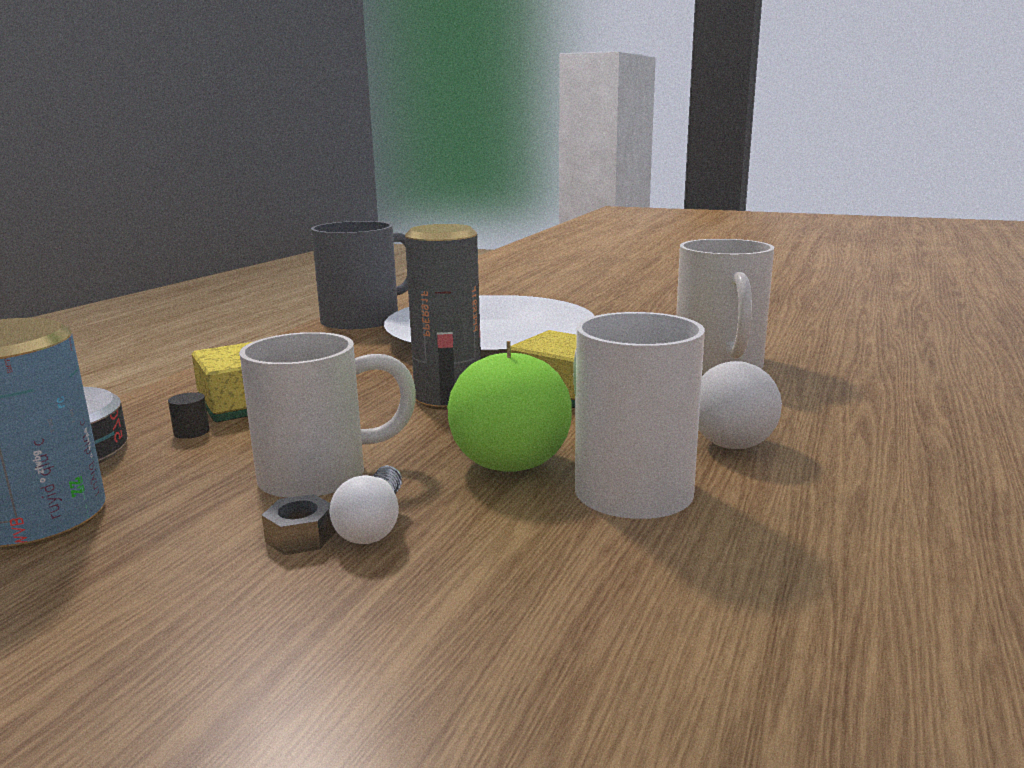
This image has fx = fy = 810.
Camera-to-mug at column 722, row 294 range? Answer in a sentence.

I'd say 65.6 centimetres.

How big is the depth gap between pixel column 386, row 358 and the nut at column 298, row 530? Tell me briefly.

8.3 centimetres more distance.

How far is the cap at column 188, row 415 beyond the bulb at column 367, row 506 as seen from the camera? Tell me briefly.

Estimated 15.3 centimetres.

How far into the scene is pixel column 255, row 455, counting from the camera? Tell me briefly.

Approximately 48.5 centimetres.

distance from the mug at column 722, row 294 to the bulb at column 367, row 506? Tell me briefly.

Approximately 37.3 centimetres.

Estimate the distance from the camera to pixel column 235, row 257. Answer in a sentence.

That's 504.7 centimetres.

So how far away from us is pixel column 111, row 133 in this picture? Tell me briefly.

Approximately 420.2 centimetres.

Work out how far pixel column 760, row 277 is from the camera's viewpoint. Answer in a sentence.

That's 65.7 centimetres.

